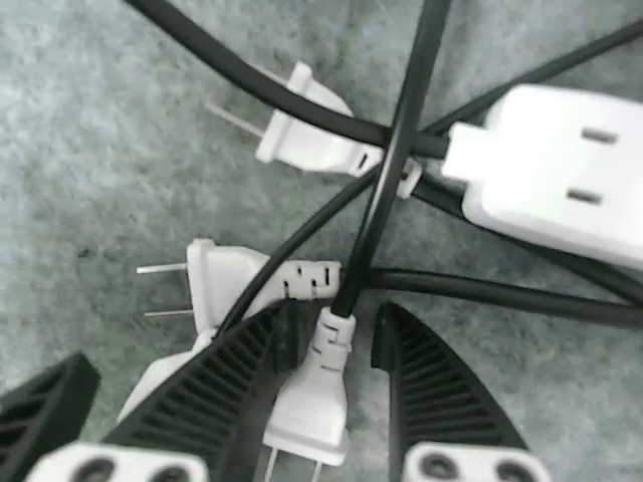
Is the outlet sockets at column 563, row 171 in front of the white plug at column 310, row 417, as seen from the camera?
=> yes
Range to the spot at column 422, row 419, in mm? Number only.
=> 86
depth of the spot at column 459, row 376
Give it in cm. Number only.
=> 9.6
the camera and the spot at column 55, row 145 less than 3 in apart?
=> no
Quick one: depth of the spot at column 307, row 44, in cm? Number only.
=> 11.3
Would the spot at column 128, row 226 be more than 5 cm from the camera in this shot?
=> yes
